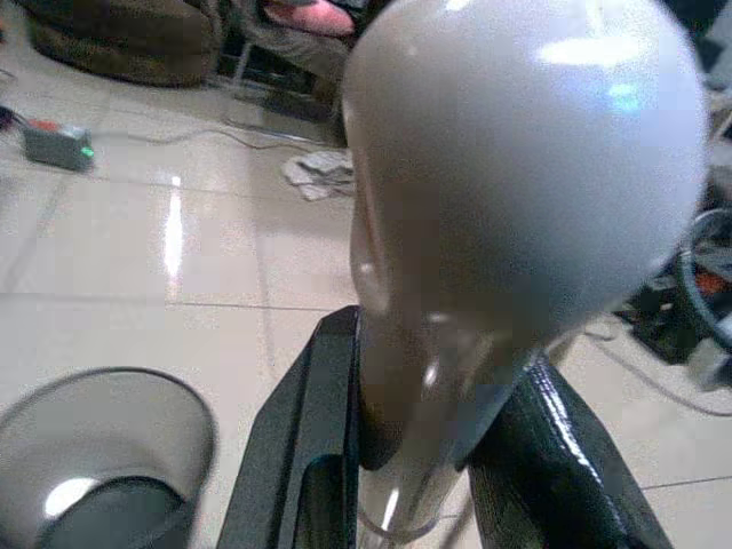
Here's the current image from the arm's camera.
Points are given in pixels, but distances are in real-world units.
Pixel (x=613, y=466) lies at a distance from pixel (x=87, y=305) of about 1028 mm.
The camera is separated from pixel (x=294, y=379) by 71 mm.
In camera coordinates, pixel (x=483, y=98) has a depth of 55 mm.
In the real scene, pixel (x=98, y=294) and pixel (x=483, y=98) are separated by 1043 mm, point to point.
